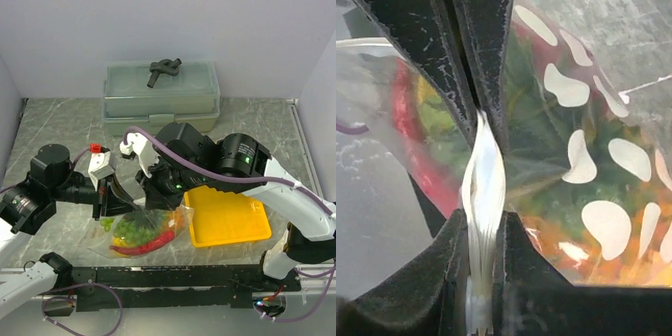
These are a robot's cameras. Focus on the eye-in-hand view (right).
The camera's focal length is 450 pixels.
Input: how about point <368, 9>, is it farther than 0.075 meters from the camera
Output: yes
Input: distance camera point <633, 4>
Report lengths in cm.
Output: Estimated at 45.1 centimeters.
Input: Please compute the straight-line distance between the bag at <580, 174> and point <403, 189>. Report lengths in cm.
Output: Around 35.2 centimeters, point to point.
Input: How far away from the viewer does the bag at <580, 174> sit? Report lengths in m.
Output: Estimated at 0.198 meters.
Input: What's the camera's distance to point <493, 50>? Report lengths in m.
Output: Point <493, 50> sits about 0.129 meters away.
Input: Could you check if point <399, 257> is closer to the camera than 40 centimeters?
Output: no
